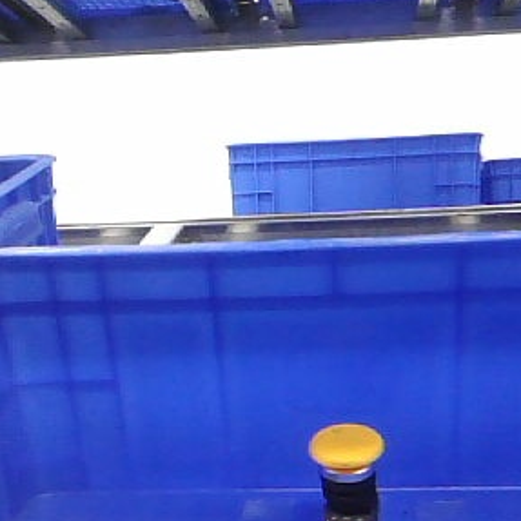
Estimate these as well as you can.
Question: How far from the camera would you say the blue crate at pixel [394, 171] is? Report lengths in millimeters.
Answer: Approximately 1536 mm

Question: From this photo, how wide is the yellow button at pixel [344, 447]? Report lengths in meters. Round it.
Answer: Approximately 0.04 m

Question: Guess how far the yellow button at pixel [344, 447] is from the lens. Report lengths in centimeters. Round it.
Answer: Approximately 46 cm

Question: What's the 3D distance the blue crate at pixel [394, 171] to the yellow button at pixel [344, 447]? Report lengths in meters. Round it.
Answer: Approximately 1.16 m

